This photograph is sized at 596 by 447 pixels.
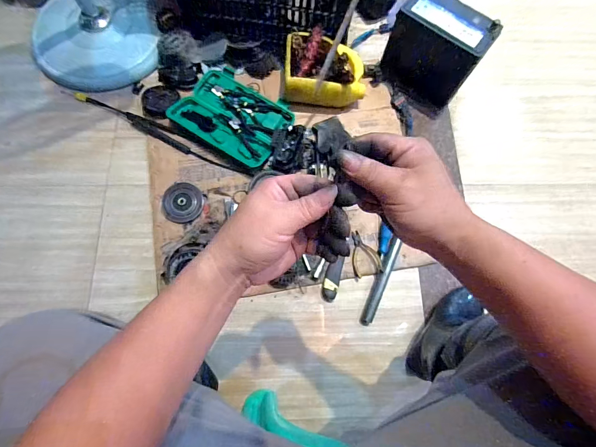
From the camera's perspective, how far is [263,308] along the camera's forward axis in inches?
30.44

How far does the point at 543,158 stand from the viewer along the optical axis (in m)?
1.039

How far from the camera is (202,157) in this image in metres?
0.873

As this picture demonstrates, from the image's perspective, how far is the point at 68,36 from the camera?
0.961 metres

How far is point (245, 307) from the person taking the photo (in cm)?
77.0

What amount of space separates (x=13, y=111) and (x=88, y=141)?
24.5 cm

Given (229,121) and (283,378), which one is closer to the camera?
(283,378)

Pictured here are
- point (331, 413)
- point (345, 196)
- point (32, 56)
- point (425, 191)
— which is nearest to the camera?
point (425, 191)

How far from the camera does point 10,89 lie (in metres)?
0.933

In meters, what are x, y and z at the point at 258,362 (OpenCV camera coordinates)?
(-0.090, 0.317, 0.738)

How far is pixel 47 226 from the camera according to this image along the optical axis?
2.647 feet

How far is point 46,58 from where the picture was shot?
3.129ft

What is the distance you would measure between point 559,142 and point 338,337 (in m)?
0.903

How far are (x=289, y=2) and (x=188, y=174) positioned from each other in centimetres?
52.9

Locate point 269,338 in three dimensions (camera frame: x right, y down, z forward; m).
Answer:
(-0.067, 0.268, 0.756)

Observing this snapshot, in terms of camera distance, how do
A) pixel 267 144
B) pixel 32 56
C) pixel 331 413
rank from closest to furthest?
pixel 331 413 < pixel 267 144 < pixel 32 56

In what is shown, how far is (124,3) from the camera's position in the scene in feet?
3.274

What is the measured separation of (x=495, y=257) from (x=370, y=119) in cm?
73.4

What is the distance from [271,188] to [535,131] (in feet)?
3.726

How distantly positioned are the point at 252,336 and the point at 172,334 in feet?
1.731

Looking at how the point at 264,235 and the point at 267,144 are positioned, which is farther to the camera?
the point at 267,144

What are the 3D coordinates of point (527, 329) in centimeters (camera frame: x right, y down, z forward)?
(18.8, 8.7, 26.5)

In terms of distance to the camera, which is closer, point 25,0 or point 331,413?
point 331,413
